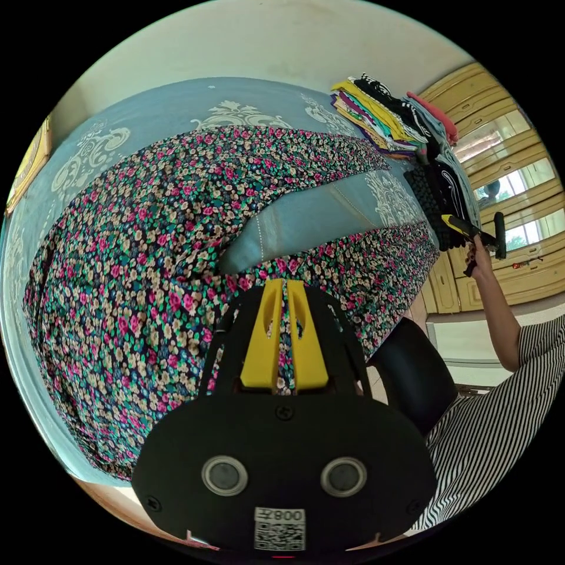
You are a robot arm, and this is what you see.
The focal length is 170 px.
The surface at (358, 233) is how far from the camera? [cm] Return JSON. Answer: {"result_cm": 43.7}
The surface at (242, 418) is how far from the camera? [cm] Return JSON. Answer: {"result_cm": 4.4}
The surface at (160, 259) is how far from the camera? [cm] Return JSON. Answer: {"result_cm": 24.9}
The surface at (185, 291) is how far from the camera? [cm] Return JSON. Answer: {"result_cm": 25.4}
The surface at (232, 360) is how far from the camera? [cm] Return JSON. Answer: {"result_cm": 6.9}
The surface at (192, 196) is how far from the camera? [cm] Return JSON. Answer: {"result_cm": 28.8}
